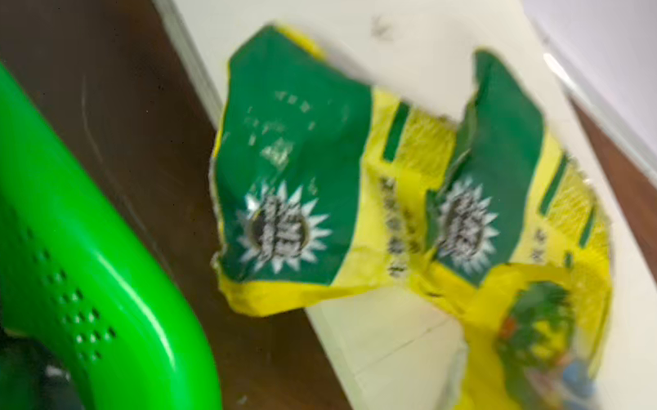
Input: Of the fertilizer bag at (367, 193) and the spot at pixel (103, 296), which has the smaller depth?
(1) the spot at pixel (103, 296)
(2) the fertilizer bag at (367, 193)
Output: (1)
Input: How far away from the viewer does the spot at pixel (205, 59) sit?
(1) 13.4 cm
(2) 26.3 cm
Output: (2)
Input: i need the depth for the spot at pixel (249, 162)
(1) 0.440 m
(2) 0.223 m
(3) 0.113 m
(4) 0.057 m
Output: (2)
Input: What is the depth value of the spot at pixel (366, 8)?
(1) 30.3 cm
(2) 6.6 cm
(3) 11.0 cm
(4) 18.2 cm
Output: (1)
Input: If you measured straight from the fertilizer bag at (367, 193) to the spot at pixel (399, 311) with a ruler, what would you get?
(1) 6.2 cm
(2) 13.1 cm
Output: (1)
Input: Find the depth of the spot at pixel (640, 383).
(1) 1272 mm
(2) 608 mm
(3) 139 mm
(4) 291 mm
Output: (4)
